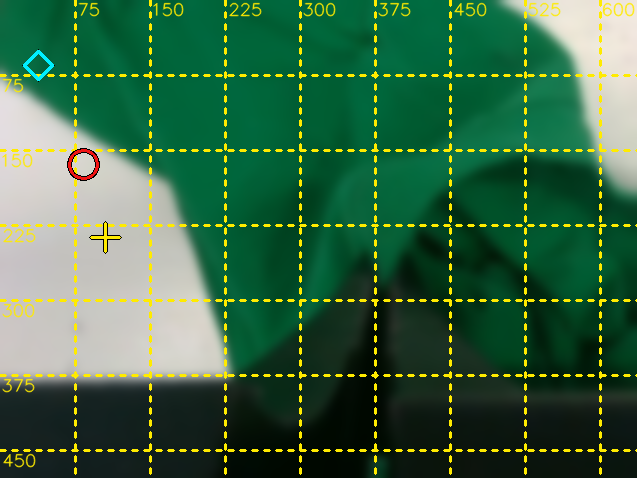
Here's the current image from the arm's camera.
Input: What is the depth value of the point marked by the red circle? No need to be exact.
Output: It's about 306 mm away.
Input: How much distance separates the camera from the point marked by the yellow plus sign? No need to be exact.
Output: Somewhere near 310 mm.
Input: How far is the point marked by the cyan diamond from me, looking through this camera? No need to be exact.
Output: It's 290 mm away.
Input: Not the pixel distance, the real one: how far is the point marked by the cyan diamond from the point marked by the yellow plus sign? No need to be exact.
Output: It's about 78 mm.
